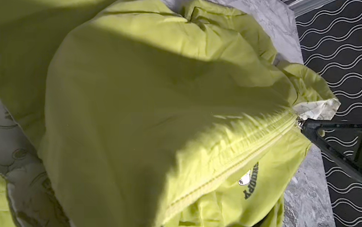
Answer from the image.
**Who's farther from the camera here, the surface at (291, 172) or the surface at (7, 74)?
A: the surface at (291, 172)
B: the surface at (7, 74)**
A

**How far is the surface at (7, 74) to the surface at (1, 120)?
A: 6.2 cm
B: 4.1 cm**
B

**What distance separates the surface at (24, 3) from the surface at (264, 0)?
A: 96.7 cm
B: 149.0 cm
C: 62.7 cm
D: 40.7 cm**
C

